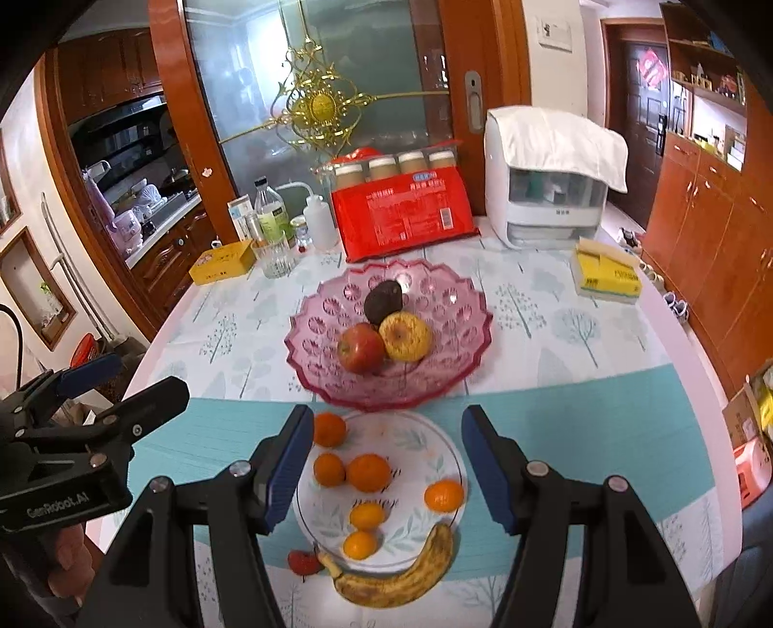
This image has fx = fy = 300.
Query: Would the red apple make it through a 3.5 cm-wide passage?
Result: no
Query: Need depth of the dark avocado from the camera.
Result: 41.1 cm.
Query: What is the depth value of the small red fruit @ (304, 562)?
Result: The small red fruit @ (304, 562) sits about 22.4 cm away.
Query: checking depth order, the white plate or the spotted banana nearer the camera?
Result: Going with the spotted banana.
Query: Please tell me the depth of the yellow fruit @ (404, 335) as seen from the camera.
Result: It's 38.3 cm away.
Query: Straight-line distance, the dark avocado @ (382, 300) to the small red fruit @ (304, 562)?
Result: It's about 34.4 cm.
